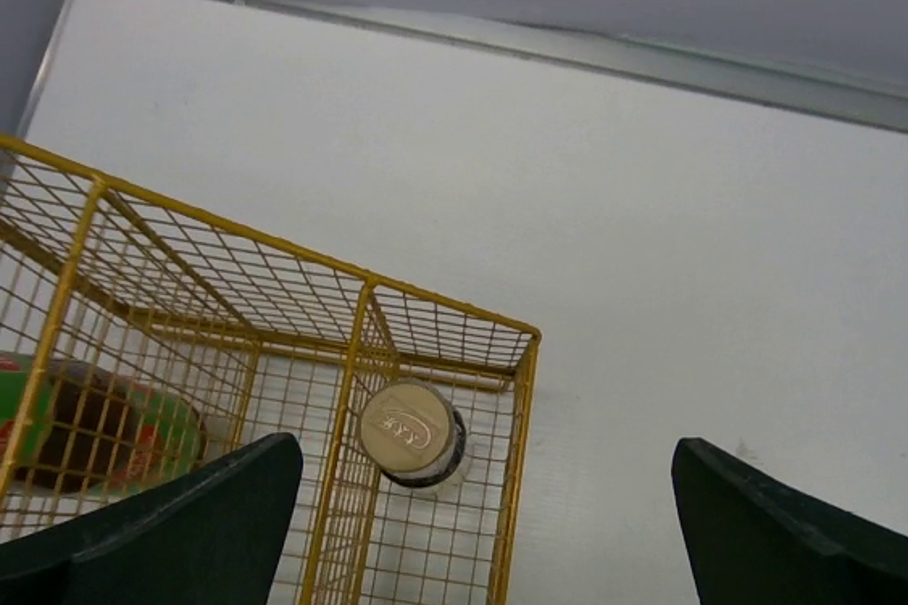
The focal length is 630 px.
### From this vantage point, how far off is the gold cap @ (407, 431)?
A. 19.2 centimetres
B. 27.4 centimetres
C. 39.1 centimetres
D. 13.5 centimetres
A

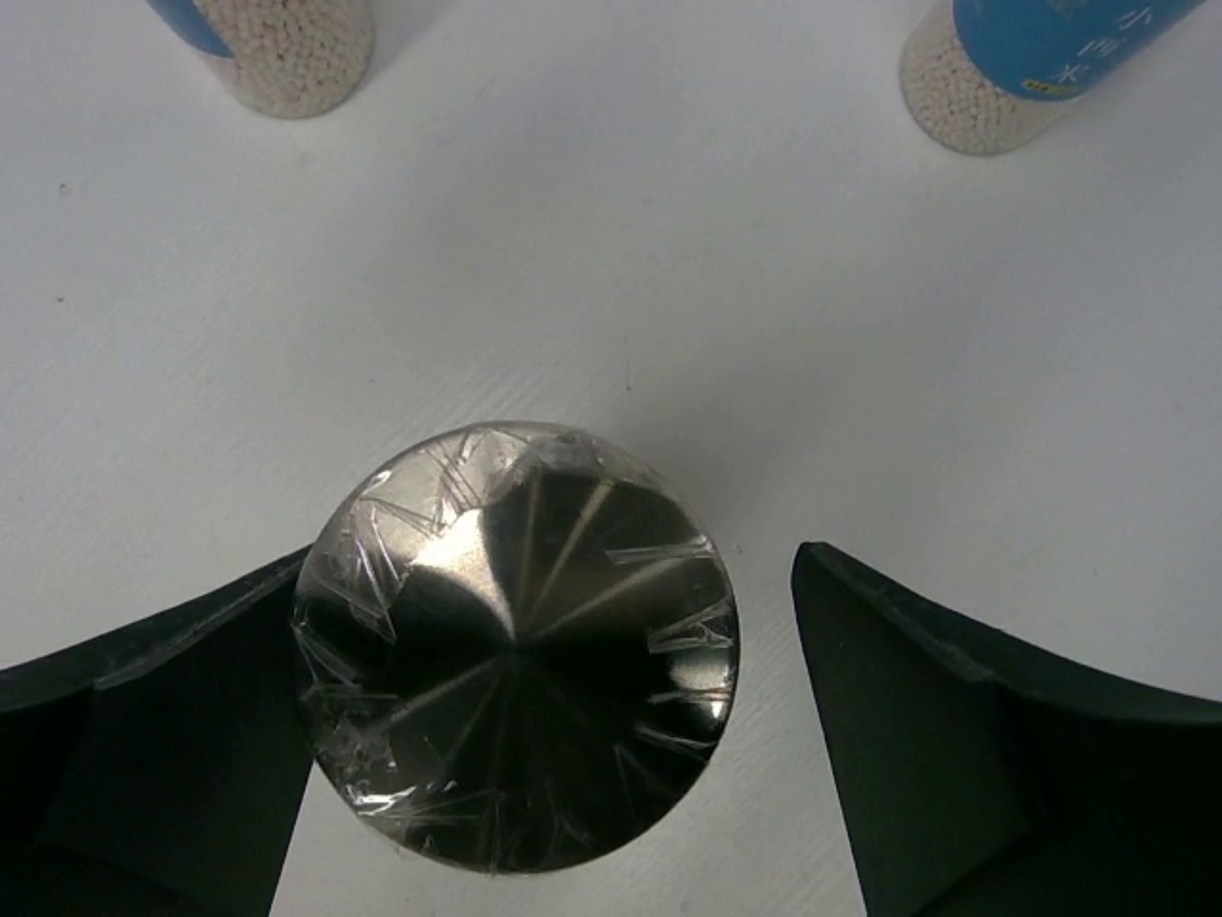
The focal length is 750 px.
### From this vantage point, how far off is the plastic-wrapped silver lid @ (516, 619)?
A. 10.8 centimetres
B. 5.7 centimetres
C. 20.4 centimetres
A

